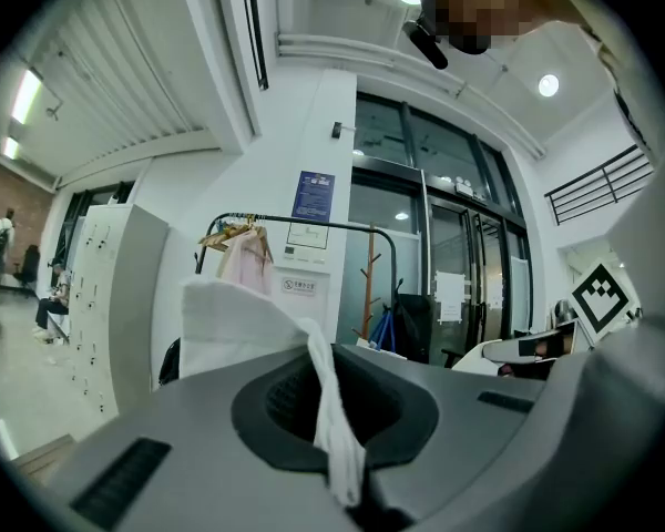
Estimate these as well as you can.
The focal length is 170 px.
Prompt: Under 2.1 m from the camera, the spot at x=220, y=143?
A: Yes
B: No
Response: A

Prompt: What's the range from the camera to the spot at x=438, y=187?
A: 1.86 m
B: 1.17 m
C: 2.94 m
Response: A

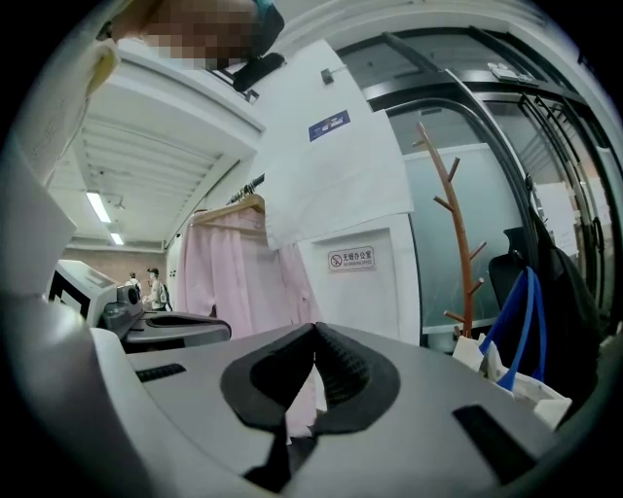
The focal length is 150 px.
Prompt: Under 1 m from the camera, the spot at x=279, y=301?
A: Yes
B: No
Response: A

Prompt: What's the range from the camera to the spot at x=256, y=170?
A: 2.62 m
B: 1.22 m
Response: B

